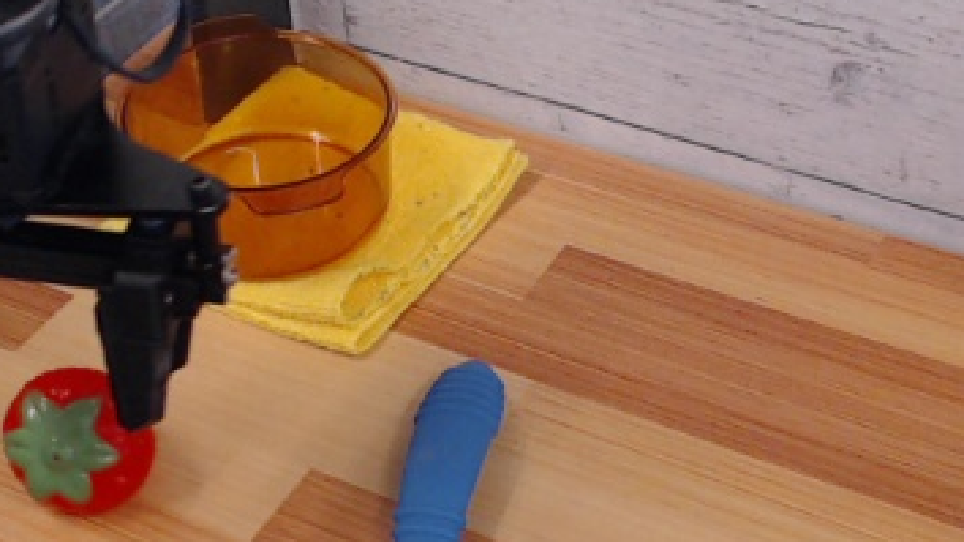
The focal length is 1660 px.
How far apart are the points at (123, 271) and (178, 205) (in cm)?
2.0
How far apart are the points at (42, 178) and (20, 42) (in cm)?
3.6
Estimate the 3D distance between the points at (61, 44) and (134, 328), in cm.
6.3
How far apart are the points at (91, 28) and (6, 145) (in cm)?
4.3
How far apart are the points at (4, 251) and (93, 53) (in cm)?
4.9
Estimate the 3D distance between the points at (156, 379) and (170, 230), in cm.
3.7
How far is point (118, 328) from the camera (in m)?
0.371
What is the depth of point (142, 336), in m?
0.371
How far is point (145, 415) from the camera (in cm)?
39.1
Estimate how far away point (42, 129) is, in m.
0.348
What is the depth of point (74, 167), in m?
0.363
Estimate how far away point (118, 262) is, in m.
0.369
